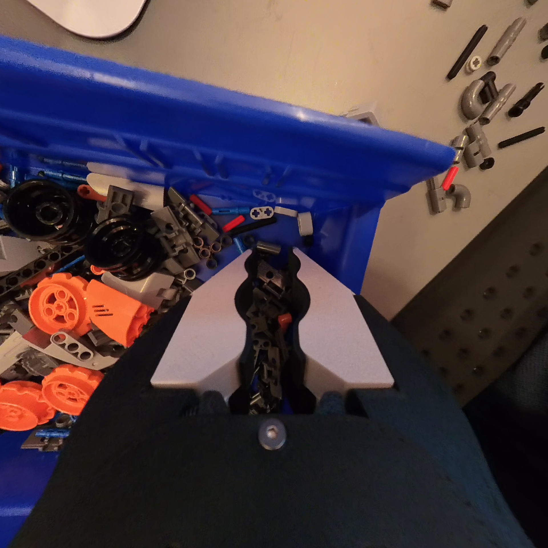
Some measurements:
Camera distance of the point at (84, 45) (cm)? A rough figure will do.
12 cm
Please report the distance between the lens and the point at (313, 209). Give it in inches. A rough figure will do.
5 in
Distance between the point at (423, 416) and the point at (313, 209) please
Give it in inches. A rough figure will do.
4 in
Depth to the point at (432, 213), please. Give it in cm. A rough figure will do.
17 cm
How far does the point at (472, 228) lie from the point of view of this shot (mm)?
176 mm
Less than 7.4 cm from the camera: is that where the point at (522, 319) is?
No
